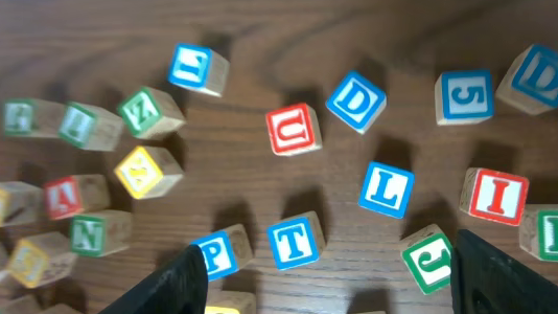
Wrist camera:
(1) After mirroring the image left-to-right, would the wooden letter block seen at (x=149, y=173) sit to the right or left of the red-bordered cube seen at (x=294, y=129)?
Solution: right
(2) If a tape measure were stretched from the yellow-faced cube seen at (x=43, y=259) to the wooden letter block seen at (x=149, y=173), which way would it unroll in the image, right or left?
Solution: right
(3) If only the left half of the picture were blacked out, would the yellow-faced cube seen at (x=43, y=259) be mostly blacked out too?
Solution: yes
